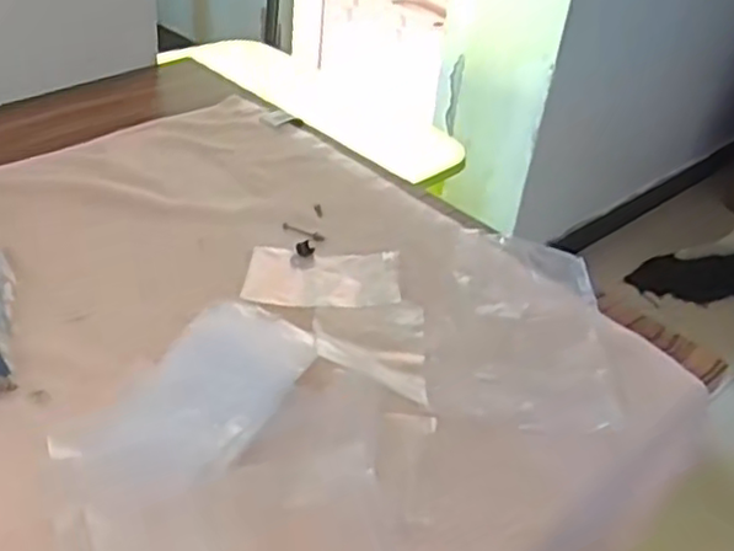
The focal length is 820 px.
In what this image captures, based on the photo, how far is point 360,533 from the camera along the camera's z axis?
45.6cm

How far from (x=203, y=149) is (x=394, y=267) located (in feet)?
0.892

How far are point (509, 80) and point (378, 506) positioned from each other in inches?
55.32

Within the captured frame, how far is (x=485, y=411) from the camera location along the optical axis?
1.745 ft

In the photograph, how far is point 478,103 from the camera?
1.829 metres

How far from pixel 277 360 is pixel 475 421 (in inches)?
5.24

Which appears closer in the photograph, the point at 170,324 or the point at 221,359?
the point at 221,359

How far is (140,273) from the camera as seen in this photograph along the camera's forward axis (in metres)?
0.642

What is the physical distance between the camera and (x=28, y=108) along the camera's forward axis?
0.850 metres

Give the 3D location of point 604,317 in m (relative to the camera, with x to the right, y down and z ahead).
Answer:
(0.179, 0.032, 0.627)

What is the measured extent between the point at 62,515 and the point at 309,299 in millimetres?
242

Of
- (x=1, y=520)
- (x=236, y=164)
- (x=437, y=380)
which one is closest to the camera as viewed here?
(x=1, y=520)

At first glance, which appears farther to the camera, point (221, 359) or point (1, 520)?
point (221, 359)

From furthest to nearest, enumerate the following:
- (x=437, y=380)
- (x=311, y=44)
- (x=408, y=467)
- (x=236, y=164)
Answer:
1. (x=311, y=44)
2. (x=236, y=164)
3. (x=437, y=380)
4. (x=408, y=467)

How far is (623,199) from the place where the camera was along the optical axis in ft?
7.460

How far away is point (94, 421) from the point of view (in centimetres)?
49.2

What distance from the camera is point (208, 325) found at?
0.549 meters

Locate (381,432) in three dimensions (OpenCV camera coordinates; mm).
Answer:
(9, 98, 509)

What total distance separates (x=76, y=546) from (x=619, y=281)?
1.930 m

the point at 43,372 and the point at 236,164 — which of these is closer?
the point at 43,372

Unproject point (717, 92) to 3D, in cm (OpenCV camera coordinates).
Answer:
(91.1, -47.6, 217.3)

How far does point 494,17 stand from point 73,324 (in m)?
1.384

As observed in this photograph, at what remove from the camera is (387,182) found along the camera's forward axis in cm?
77.8
